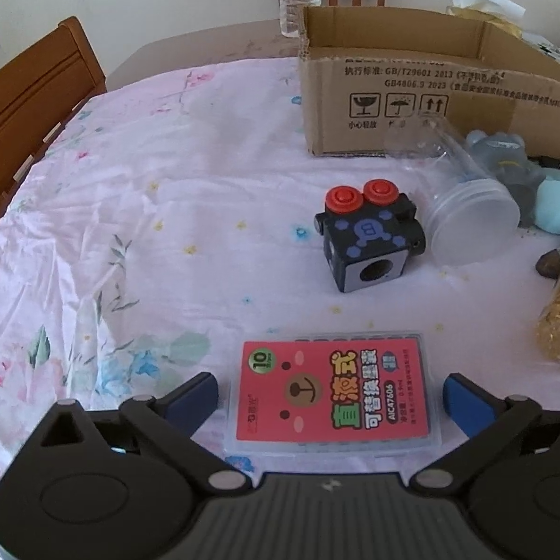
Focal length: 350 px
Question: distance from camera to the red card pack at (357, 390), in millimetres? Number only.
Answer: 149

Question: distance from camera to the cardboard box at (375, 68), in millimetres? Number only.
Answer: 183

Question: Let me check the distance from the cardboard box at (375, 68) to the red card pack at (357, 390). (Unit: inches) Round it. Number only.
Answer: 7

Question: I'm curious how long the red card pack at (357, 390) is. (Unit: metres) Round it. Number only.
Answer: 0.08

